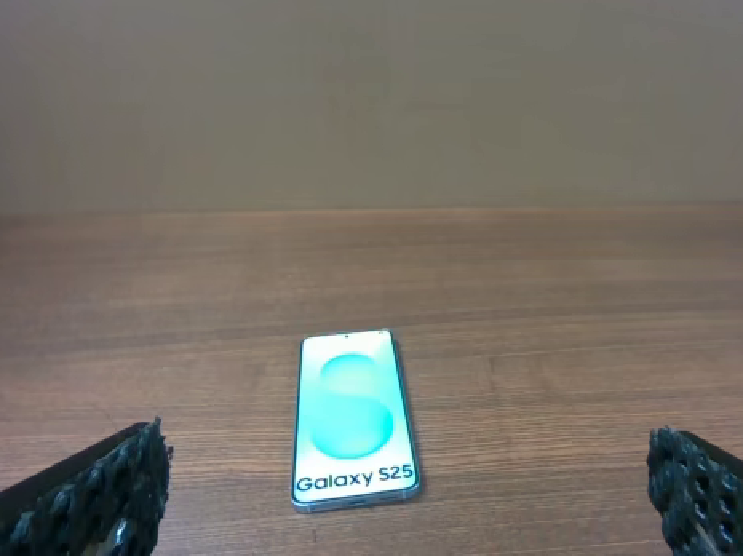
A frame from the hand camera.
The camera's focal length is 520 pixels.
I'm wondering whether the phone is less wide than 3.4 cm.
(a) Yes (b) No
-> b
